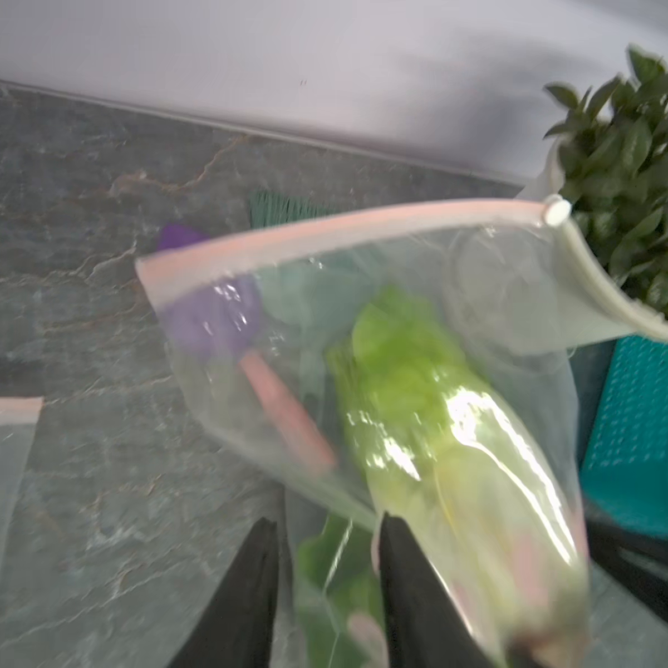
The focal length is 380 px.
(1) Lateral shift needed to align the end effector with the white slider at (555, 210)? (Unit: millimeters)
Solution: The horizontal offset in the image from the tool tip to the white slider at (555, 210) is 146mm to the right.
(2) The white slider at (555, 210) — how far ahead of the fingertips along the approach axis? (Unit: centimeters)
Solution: The forward distance from the fingertips along the gripper's pointing direction to the white slider at (555, 210) is 18cm.
